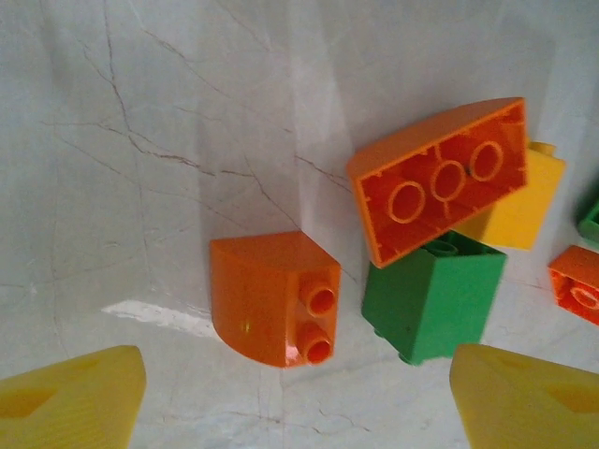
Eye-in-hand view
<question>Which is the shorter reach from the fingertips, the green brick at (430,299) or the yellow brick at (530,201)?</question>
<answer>green brick</answer>
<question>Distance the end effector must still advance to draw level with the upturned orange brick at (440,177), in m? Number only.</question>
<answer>0.044</answer>
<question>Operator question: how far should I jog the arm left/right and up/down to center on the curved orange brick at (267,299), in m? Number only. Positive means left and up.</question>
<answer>[0.008, 0.010]</answer>
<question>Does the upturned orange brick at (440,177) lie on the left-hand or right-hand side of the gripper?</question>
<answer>right</answer>
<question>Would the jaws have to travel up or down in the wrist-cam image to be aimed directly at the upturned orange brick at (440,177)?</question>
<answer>up</answer>
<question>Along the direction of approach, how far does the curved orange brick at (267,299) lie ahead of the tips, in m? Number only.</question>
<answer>0.013</answer>
